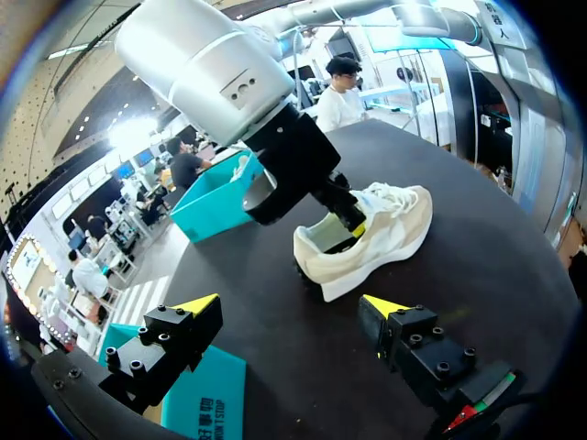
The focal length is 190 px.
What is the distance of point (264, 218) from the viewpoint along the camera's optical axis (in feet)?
0.646

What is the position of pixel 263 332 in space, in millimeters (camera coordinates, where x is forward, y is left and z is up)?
(292, 47, -183)

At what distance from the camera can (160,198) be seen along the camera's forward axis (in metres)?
4.312

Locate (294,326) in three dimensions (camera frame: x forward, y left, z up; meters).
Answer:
(0.281, -0.005, -0.164)

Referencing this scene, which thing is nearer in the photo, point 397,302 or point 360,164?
point 397,302

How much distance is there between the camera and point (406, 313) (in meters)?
0.068

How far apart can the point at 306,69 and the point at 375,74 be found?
221.0 centimetres

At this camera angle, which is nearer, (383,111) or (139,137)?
(383,111)

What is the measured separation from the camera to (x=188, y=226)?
592mm

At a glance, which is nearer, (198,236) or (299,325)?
(299,325)

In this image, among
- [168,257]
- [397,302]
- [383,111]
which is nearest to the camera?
[397,302]

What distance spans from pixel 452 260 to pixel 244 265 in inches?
17.04

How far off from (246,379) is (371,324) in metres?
0.266

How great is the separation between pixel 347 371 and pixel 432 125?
2.181m

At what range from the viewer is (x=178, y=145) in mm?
1816

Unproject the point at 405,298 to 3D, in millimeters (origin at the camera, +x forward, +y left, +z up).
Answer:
(237, -170, -110)

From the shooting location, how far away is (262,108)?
0.129 meters

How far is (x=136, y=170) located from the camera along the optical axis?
436.6 cm

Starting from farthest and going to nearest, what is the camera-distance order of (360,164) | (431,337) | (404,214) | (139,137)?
1. (139,137)
2. (360,164)
3. (404,214)
4. (431,337)

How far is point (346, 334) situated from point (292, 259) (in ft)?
0.640

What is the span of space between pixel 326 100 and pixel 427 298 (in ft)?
4.225

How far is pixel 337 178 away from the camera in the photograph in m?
0.198

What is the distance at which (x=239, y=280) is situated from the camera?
41.2cm
